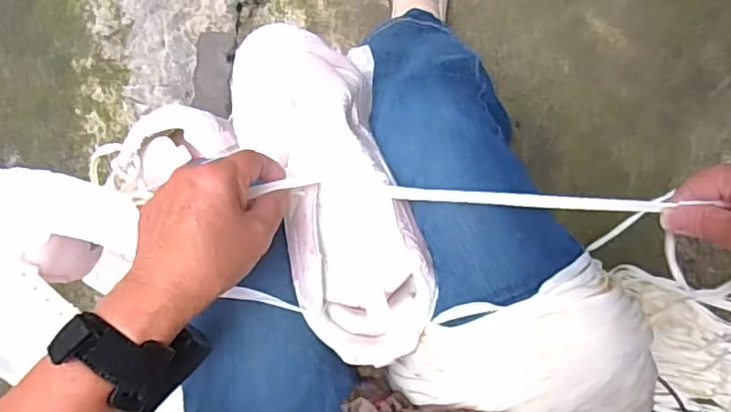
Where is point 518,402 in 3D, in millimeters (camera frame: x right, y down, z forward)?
(101, 130, 381)

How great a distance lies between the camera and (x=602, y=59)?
2.885 ft

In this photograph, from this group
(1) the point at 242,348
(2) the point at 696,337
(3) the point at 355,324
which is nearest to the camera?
(1) the point at 242,348

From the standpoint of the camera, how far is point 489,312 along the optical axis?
16.13 inches

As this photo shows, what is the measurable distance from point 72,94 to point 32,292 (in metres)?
0.481

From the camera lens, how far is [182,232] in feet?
1.056

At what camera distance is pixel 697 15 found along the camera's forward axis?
890mm

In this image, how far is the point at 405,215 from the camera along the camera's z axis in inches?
16.69

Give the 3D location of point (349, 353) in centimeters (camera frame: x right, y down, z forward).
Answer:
(-1.2, 11.0, 43.1)

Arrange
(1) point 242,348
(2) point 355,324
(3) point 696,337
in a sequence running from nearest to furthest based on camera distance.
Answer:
(1) point 242,348
(2) point 355,324
(3) point 696,337

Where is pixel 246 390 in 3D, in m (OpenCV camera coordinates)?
(-0.083, 0.130, 0.409)

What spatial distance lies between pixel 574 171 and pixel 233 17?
0.564 meters

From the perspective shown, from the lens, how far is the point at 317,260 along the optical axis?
40.9 cm

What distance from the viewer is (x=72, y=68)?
2.889 ft

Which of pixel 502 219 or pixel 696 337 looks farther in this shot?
pixel 696 337

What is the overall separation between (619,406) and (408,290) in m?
0.172

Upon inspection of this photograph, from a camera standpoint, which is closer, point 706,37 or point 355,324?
point 355,324

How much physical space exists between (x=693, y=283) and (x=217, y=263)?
820 mm

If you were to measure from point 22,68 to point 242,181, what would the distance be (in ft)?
2.366

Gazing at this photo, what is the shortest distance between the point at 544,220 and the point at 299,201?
0.591 ft

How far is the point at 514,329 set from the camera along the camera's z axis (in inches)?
15.49

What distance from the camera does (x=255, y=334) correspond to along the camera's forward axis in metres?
0.412
